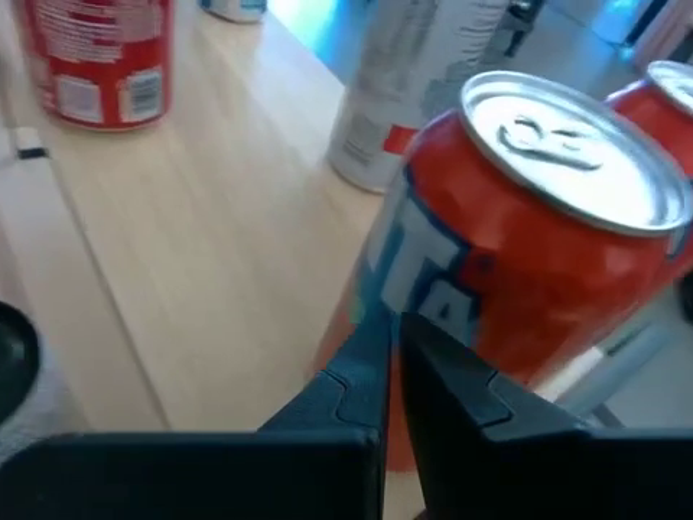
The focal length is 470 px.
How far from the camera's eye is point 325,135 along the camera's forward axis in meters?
0.295

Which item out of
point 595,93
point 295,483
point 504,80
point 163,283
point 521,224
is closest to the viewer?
point 295,483

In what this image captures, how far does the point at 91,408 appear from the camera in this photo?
0.292 metres

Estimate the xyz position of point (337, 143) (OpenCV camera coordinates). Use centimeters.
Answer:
(-0.5, -6.5, 26.1)

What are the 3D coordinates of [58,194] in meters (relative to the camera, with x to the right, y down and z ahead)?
(-0.240, -0.055, 0.392)

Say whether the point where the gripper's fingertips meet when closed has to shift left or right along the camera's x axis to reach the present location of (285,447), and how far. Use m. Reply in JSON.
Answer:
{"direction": "left", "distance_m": 0.018}

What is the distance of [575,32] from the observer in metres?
4.104

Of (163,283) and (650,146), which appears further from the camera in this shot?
(163,283)

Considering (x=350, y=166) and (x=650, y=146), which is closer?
(x=650, y=146)

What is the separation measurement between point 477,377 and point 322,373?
2.4 cm

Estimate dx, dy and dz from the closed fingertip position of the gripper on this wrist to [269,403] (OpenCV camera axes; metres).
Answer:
(-0.042, 0.036, 0.067)

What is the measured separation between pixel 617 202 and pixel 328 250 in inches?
6.14

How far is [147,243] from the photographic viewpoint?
20.4 centimetres

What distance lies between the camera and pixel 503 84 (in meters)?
0.108

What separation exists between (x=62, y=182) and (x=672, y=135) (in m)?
0.242

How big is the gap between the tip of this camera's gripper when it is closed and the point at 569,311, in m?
0.036

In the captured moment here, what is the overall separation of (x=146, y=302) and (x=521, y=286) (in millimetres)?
150

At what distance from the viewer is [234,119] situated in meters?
0.278

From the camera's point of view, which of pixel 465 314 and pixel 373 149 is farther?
pixel 373 149

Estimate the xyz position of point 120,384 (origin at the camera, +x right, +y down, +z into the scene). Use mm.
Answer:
(-147, 81, 306)

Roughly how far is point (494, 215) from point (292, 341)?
124mm

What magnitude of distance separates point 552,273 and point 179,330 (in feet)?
0.474

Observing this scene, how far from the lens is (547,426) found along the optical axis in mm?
58

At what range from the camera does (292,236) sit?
22.9cm

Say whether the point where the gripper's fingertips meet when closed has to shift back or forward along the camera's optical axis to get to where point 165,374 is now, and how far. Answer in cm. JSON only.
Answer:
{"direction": "forward", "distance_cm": 6.3}

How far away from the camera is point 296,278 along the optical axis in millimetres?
214

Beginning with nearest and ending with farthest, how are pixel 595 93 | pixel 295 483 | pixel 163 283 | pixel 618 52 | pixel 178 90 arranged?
1. pixel 295 483
2. pixel 163 283
3. pixel 178 90
4. pixel 595 93
5. pixel 618 52
